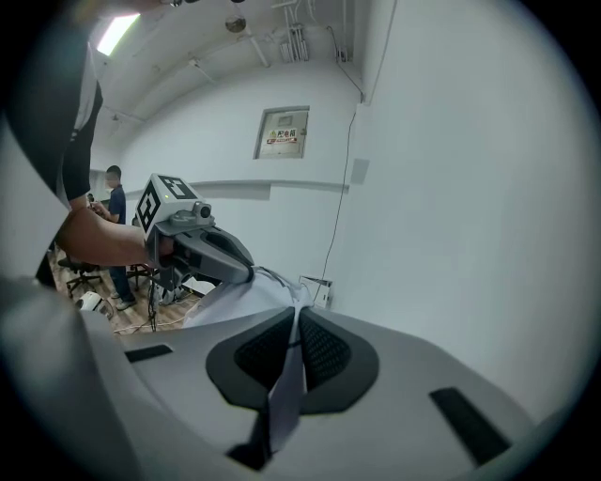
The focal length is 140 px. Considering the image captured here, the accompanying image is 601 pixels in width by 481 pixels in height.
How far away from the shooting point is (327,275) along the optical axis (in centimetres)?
117.0

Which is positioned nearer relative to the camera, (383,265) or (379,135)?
(383,265)

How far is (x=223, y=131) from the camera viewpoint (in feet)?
3.925

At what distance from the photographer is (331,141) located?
101.9cm

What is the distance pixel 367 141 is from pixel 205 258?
1154mm

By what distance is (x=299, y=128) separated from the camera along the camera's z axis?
1.089m

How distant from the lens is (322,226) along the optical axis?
1151 mm

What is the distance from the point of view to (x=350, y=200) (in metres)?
1.041

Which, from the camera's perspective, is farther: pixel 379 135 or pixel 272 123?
pixel 272 123

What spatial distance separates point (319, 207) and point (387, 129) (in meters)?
0.717

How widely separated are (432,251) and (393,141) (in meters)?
0.522

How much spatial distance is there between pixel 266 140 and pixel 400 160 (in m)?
1.184

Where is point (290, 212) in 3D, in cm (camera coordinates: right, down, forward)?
(-8.8, -22.0, 118.7)

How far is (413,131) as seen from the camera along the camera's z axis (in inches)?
12.88

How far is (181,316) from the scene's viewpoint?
1.262 m

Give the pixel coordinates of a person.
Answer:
(115, 201)

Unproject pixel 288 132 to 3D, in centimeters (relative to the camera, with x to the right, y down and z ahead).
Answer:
(-11.2, -95.7, 111.2)

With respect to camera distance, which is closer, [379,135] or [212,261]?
[212,261]

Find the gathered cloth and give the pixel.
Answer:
(235, 299)
